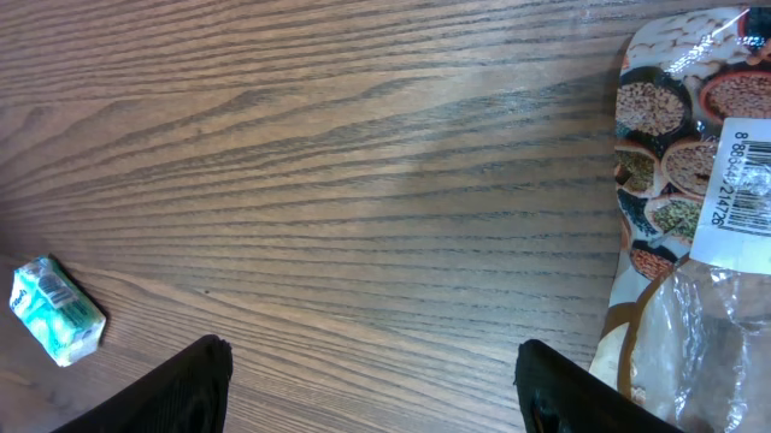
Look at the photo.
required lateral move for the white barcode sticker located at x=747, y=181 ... Right.
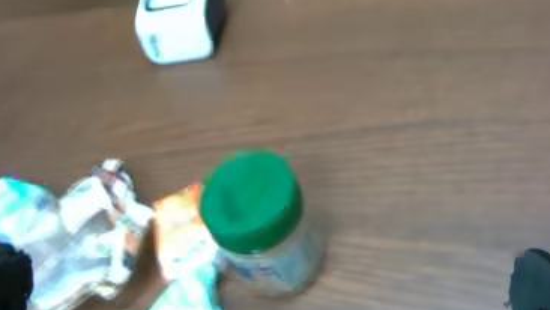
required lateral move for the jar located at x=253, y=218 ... Left.
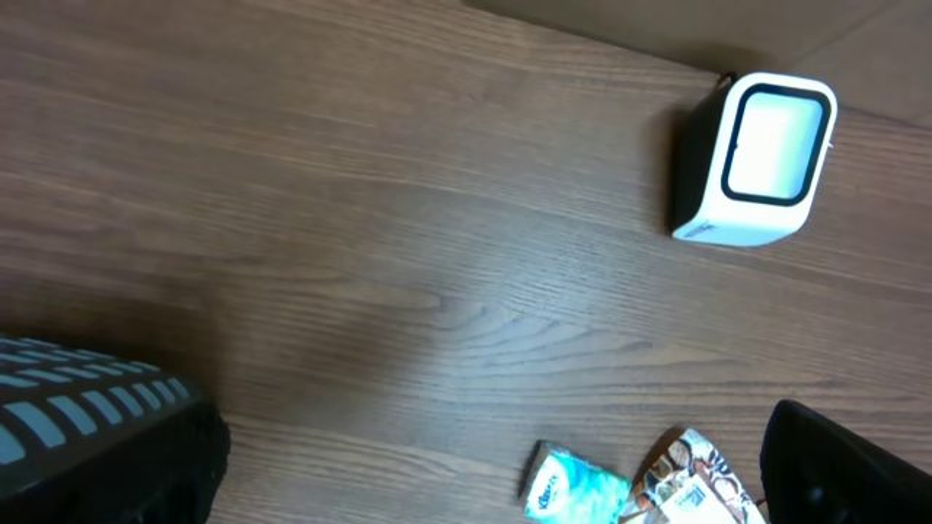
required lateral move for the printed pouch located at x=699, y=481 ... Right.
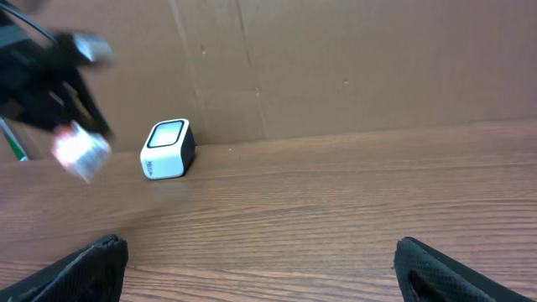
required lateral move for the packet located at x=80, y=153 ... Left.
